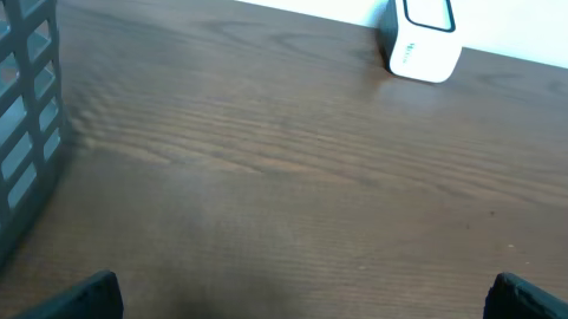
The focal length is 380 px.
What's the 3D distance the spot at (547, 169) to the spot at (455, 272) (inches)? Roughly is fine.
About 9 in

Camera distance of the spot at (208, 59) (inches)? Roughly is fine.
About 17 in

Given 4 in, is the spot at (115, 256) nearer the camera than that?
No

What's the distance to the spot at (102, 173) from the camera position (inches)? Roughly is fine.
About 11 in

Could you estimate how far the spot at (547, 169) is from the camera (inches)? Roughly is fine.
About 17 in

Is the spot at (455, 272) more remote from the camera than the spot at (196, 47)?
No

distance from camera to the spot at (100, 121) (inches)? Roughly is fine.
About 13 in

